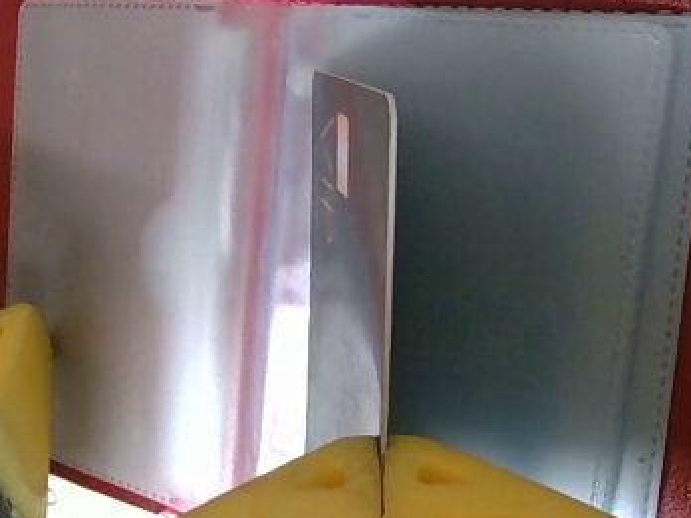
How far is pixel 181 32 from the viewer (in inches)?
5.54

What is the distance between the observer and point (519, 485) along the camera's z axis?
0.078 meters

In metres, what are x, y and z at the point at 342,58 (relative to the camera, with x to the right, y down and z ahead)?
(0.000, -0.033, 0.125)

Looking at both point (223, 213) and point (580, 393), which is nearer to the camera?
point (580, 393)

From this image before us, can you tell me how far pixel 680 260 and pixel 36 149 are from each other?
0.126 meters

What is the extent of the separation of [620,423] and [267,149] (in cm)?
7.3

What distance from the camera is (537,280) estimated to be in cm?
11.3

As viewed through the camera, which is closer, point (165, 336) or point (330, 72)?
point (330, 72)

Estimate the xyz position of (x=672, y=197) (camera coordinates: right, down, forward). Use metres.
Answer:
(0.044, -0.008, 0.101)

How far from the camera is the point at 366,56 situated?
12.3cm

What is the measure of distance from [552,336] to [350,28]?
58mm

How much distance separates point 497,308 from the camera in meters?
0.117

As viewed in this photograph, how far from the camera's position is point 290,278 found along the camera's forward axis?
5.46 inches

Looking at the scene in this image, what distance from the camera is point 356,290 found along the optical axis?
0.109 metres

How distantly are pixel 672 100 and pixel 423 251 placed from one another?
0.043m

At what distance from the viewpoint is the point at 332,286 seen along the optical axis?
0.121 m

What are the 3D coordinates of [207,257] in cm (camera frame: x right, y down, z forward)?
(-2.5, -0.1, 14.5)

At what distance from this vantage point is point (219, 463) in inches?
5.99

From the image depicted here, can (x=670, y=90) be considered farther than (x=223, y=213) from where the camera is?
No

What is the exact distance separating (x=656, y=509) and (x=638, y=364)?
0.020 meters

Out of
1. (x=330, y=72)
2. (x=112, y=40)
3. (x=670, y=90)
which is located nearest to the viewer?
(x=670, y=90)

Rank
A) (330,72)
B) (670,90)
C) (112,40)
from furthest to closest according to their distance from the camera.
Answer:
(112,40) → (330,72) → (670,90)
